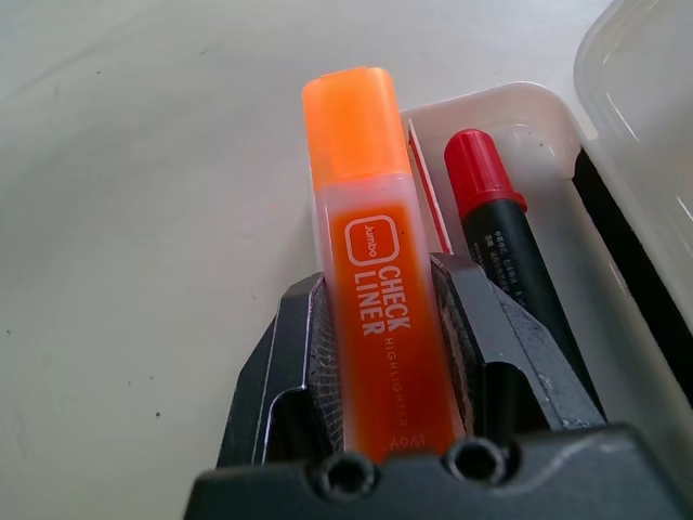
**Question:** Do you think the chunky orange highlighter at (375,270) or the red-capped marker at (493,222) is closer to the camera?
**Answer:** the chunky orange highlighter

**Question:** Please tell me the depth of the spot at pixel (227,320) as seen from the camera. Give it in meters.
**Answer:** ~0.143 m

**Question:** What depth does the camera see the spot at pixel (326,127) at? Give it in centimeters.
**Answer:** ~10.8 cm

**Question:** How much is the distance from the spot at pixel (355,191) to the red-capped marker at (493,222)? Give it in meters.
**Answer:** ~0.047 m

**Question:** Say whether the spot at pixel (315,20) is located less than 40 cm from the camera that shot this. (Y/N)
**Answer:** Y

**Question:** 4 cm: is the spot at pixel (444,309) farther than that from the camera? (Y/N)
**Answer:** Y

